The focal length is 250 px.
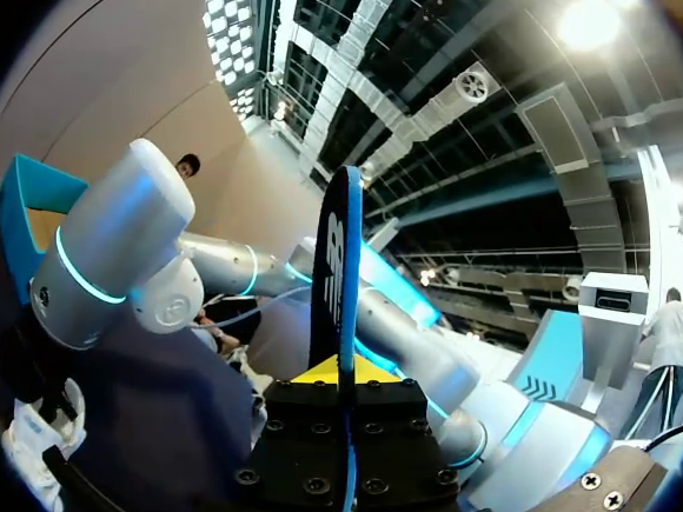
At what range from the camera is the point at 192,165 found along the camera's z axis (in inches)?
68.03

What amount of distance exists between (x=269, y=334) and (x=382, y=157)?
5.10 m

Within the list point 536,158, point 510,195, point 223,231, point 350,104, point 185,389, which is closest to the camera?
point 185,389

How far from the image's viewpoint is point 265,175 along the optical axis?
90.70 inches

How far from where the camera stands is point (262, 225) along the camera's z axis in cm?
219.6

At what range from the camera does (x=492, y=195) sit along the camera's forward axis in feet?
14.58

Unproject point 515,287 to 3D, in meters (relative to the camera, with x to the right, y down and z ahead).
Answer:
(4.569, 0.824, 5.385)

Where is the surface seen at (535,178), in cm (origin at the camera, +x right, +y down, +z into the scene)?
(362.2, -149.0, 347.5)

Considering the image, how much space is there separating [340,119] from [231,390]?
666.7 centimetres

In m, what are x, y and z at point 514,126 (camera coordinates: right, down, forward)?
(3.032, -2.330, 3.195)

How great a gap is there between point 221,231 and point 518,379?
9.600 feet

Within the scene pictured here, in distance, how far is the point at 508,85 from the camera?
2.56 meters

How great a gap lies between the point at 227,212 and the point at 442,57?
13.614 ft

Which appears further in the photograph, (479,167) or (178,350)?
(479,167)

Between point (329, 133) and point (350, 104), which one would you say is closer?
point (350, 104)

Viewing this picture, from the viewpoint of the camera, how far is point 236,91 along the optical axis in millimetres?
5735

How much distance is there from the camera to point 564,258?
149.73 inches

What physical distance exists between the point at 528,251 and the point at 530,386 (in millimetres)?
4447

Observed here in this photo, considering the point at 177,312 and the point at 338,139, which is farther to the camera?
the point at 338,139

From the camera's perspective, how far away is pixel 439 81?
3431 mm

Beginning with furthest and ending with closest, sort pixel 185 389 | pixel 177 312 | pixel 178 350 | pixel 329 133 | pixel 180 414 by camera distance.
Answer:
pixel 329 133, pixel 178 350, pixel 185 389, pixel 180 414, pixel 177 312

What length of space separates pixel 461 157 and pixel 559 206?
235.0 cm

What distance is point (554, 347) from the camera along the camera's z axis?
1395 millimetres
